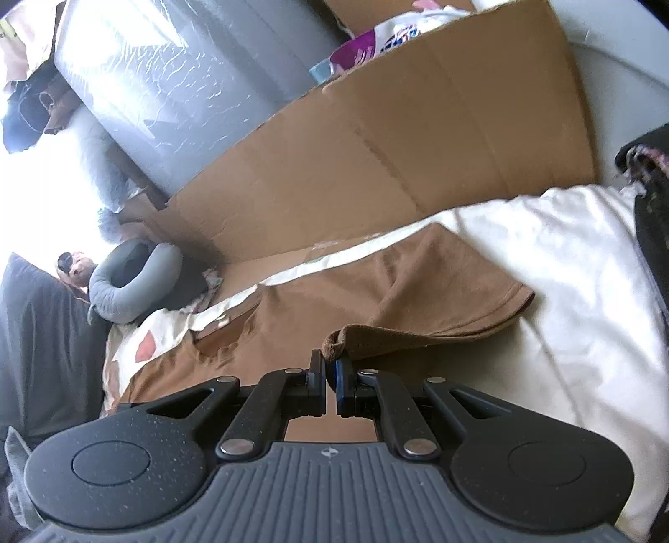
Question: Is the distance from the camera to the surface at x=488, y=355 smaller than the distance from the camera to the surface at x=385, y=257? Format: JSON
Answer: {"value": true}

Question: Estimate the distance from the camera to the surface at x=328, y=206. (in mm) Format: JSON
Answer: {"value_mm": 443}

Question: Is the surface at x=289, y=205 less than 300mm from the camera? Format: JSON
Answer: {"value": false}

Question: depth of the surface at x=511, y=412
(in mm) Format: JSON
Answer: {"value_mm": 65}

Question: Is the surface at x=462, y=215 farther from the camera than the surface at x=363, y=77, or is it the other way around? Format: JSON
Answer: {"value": "surface at x=462, y=215"}

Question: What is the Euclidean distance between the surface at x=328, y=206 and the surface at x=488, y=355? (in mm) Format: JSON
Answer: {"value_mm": 315}

